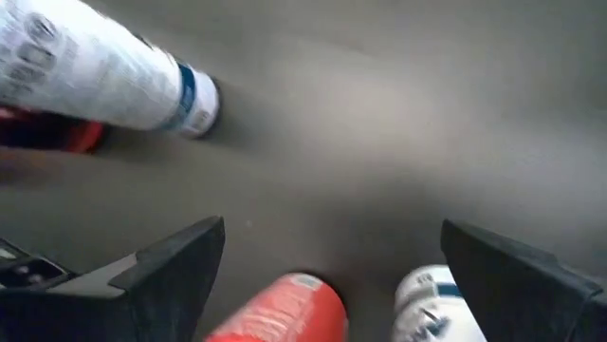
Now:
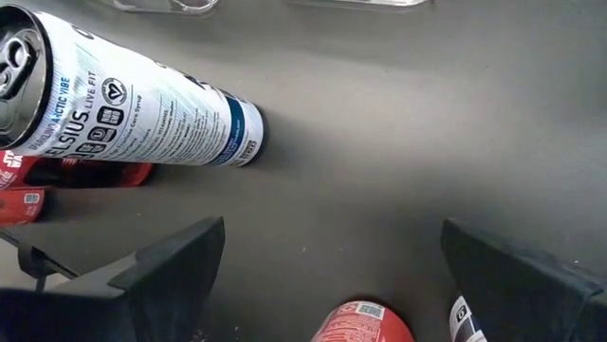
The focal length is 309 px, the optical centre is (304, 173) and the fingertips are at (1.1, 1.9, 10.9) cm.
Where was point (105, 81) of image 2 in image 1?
[29, 16]
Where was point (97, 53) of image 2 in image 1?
out of view
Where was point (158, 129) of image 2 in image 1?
[96, 80]
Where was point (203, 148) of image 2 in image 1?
[149, 110]
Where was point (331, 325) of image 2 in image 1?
[267, 292]
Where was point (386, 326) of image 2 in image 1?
[319, 297]
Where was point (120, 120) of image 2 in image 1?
[50, 62]
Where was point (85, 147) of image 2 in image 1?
[9, 87]
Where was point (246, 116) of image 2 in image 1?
[197, 84]
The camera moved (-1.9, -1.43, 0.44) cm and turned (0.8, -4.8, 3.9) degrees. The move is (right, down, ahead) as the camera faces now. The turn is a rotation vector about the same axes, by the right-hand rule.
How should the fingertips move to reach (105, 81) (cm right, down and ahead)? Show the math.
Same point in image 1: (29, 16)
Lens distortion: small
With the camera's turn undone = (29, 16) rotated by (-0.8, 4.8, -3.9) degrees = (65, 48)
Parallax in x = 65 - 105 = -40 px
Pixels from centre = 65 - 304 = -239 px
Depth = (focal length × move right - pixels from centre × move ahead) / parallax = (309 × (-1.9) - (-239) × 0.44) / (-40) = (-587.1 - (-105.16)) / (-40) = -481.94 / (-40) = 12.0 cm
Right of the camera = (x - centre x) × depth / focal length = (105 - 304) × 12.0 / 309 = -7.7 cm
Down from the camera = (y - centre y) × depth / focal length = (81 - 173) × 12.0 / 309 = -3.6 cm
Offset = (right, down, depth) - fingertips = (-7.7, -3.6, 12.0) - (1.1, 1.9, 10.9) = (-8.8, -5.5, 1.1) cm
Would the fingertips close on that exact spot? no
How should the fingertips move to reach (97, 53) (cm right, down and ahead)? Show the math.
Same point in image 1: out of view, so can't triangulate
Depth by eye ≈ 12.2 cm
Right of the camera = (x - centre x) × depth / focal length = (97 - 304) × 12.2 / 309 = -8.2 cm
Down from the camera = (y - centre y) × depth / focal length = (53 - 173) × 12.2 / 309 = -4.7 cm
Offset = (right, down, depth) - fingertips = (-8.2, -4.7, 12.2) - (1.1, 1.9, 10.9) = (-9.3, -6.6, 1.3) cm
Would the fingertips close on that exact spot? no
